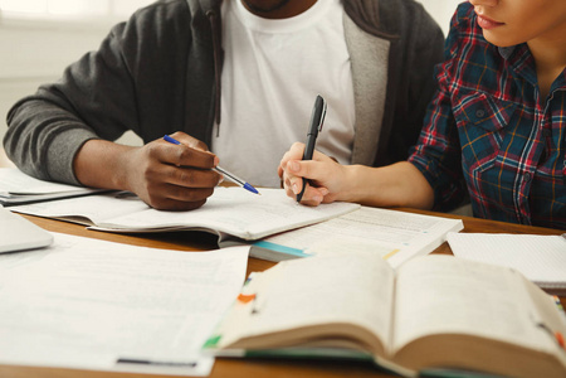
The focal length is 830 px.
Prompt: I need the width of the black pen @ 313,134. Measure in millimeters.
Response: Roughly 12 millimeters.

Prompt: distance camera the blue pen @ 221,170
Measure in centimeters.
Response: Roughly 91.7 centimeters.

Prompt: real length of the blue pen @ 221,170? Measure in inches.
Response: Roughly 4.9 inches.

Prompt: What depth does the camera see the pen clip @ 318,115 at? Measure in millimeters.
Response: Roughly 955 millimeters.

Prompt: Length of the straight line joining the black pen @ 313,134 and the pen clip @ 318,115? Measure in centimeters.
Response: Roughly 2.4 centimeters.

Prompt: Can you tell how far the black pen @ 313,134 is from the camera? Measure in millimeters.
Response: Roughly 947 millimeters.

